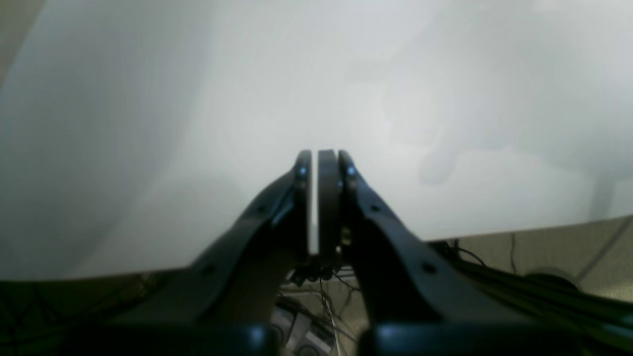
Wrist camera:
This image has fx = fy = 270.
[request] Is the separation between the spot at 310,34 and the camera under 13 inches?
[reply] yes
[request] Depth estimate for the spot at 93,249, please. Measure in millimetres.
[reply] 189 millimetres
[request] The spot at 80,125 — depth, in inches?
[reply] 8.3 inches
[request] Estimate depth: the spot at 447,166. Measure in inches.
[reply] 6.3 inches
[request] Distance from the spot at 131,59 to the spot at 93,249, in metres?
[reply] 0.149 metres
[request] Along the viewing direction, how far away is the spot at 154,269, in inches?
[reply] 7.0 inches
